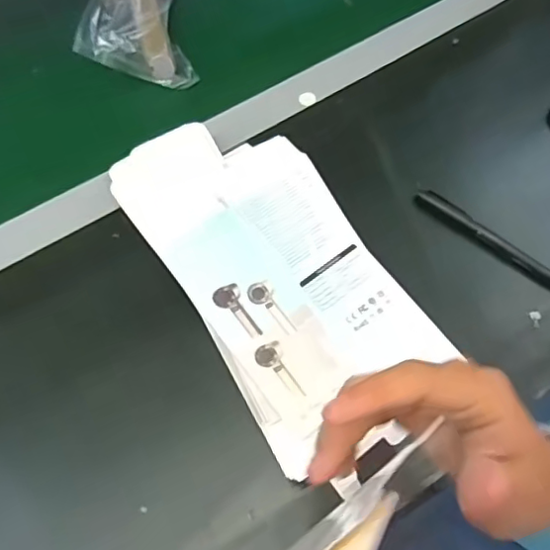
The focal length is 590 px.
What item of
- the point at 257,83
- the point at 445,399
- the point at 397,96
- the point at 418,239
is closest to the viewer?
the point at 445,399

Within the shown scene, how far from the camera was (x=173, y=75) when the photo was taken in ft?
1.758

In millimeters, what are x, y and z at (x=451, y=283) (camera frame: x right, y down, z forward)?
(138, 6, 441)

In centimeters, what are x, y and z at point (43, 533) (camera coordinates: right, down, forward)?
(-14.0, 15.8, 38.5)

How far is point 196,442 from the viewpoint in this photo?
414 mm

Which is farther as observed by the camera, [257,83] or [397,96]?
[257,83]

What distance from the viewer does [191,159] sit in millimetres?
446

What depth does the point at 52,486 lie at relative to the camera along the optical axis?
400 millimetres

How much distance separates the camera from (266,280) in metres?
0.403

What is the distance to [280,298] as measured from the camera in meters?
0.397

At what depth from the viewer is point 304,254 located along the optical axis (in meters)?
0.407

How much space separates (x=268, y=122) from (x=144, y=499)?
1.019 ft

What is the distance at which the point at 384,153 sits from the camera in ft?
1.573

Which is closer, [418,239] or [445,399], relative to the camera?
[445,399]

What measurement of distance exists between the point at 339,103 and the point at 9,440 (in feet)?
1.180

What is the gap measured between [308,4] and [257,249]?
31.3cm

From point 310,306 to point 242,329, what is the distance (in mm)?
47

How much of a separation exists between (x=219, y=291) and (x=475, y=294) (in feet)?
0.635

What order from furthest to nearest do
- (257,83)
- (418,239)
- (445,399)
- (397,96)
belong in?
(257,83) > (397,96) > (418,239) > (445,399)

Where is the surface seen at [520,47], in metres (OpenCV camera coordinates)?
(0.239, -0.220, 0.537)

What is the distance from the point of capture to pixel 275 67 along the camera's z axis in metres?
0.578

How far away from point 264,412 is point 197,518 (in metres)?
0.083
